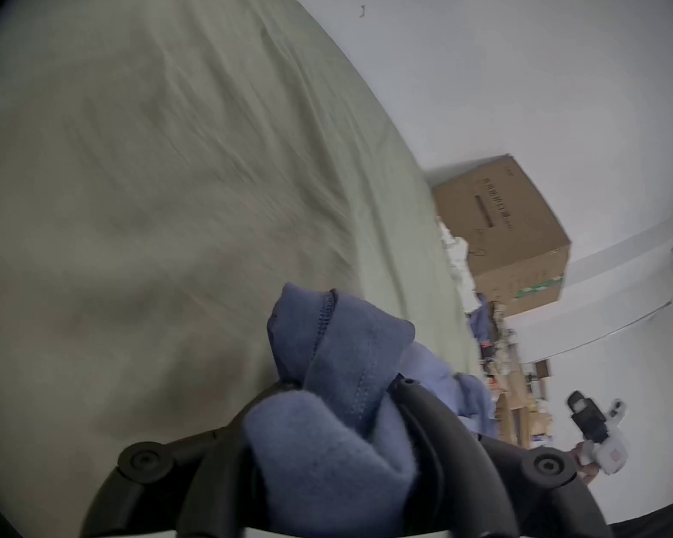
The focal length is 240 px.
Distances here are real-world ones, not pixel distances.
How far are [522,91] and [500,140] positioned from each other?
0.290 m

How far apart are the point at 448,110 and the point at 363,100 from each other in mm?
523

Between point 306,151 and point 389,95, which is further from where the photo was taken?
point 389,95

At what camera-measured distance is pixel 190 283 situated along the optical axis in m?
0.113

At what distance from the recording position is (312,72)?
1.143 feet

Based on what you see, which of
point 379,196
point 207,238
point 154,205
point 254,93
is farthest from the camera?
point 379,196

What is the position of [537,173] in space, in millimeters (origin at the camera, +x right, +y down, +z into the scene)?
(1121, -540, 984)

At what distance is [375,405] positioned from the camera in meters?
0.083

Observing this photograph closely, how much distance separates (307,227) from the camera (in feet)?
0.681

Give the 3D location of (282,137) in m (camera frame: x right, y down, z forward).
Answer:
(-0.055, -0.130, 0.216)

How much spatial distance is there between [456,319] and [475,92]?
0.951 metres

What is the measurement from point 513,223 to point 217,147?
104.1cm

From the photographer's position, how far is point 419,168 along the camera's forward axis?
1.077 m

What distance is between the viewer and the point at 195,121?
135 millimetres

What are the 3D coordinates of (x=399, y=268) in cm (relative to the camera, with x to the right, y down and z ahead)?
(9.3, -0.1, 35.6)

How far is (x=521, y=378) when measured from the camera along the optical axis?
4.428 ft

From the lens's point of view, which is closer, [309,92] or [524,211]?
[309,92]

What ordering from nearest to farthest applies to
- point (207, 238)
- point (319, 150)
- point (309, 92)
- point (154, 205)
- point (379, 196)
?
point (154, 205), point (207, 238), point (319, 150), point (309, 92), point (379, 196)

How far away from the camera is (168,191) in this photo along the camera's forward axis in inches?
4.43

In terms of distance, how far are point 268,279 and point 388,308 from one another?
17.2 centimetres

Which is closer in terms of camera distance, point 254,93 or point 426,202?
point 254,93

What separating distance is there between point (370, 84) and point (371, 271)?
94.3 centimetres

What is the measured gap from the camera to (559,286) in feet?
2.685
